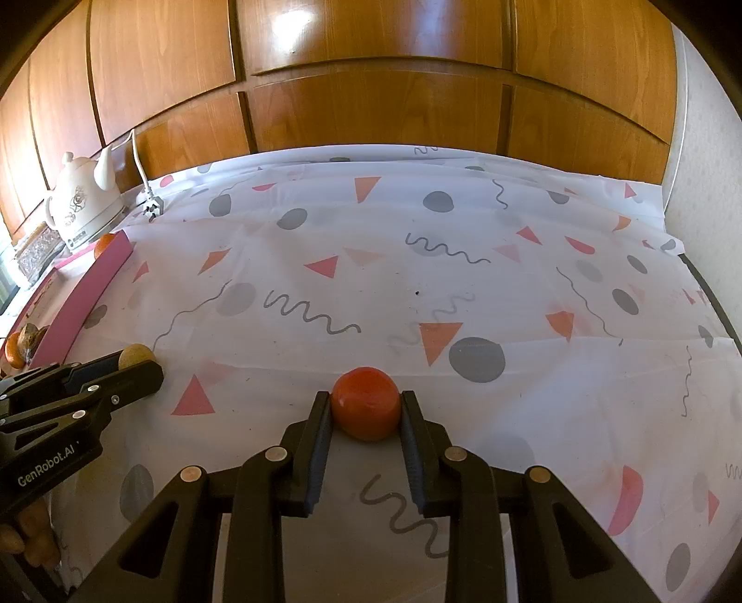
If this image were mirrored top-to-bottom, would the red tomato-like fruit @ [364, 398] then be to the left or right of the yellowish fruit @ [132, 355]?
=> right
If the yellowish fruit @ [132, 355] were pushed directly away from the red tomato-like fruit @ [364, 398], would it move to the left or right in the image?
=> left
